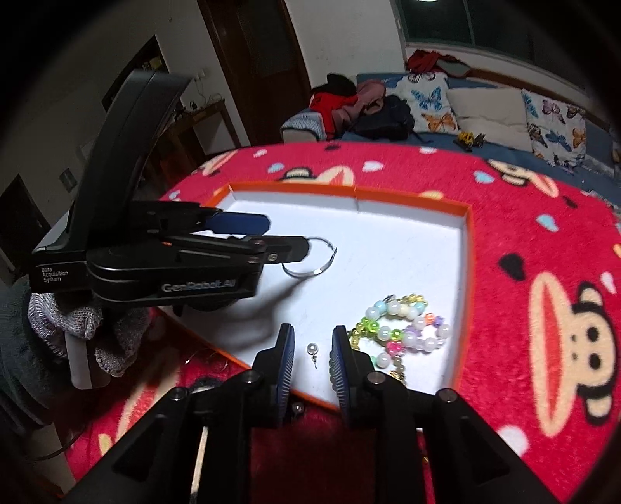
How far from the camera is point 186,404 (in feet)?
0.203

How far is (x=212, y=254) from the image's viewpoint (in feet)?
0.345

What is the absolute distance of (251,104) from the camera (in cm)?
199.4

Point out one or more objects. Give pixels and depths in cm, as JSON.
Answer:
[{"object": "orange-rimmed tray", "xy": [468, 248], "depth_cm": 16.8}, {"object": "little pearl stud earring", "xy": [313, 353], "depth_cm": 16.1}]

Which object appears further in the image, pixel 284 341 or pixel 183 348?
pixel 183 348

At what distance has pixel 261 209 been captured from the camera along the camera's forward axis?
0.296 meters

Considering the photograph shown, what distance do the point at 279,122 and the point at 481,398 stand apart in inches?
101.50

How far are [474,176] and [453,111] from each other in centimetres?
140.9

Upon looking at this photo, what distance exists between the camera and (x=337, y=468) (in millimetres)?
108

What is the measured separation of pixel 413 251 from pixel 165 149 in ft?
9.296

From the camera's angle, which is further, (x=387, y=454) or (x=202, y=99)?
(x=202, y=99)

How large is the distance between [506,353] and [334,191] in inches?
8.84

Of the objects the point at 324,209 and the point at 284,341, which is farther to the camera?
the point at 324,209

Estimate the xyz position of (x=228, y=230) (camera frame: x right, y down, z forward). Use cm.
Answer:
(-7.0, -3.1, 19.0)

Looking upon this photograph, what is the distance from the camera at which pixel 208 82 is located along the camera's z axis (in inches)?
70.15

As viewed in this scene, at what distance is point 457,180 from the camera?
0.839 feet

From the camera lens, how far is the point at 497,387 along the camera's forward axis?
0.111m

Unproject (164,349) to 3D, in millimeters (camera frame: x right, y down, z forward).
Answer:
(-143, 80, 190)
